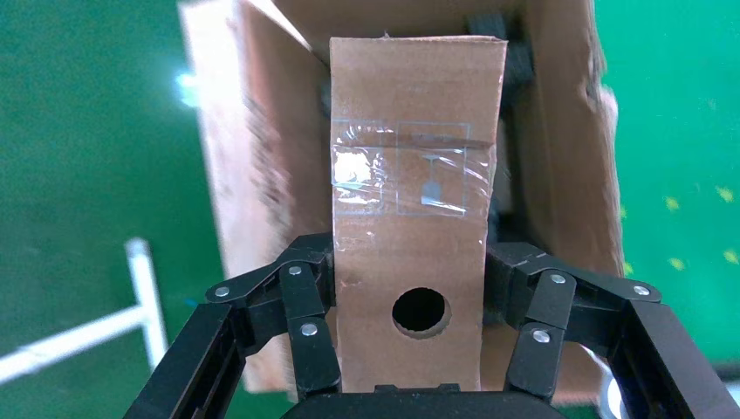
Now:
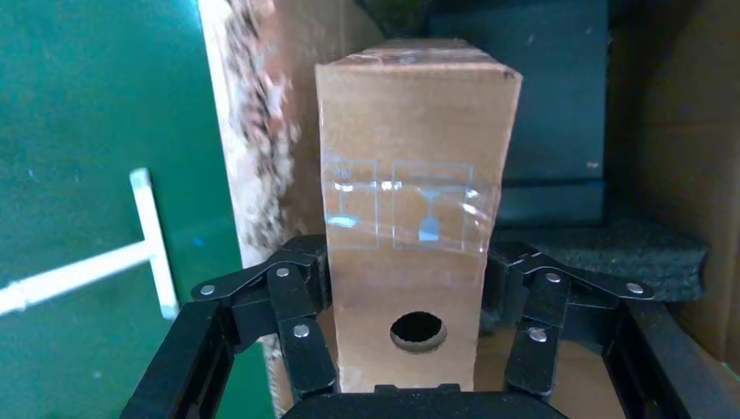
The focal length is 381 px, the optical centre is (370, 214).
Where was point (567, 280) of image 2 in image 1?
on the gripper
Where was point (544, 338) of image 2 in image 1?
on the gripper
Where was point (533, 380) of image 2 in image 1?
on the gripper
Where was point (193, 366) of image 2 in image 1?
on the gripper
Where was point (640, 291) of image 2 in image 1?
on the gripper
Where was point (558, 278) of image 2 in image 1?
on the gripper
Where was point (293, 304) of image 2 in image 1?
on the gripper
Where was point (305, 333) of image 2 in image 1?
on the gripper
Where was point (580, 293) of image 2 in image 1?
on the gripper
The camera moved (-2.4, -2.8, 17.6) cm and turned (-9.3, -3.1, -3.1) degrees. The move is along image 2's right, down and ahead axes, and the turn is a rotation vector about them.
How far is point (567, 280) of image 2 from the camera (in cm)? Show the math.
Match in image 1: it moves with the camera, so can't triangulate
Estimated depth ≈ 11.5 cm
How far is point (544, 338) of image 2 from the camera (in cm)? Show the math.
Match in image 1: it moves with the camera, so can't triangulate
Estimated depth ≈ 9.1 cm
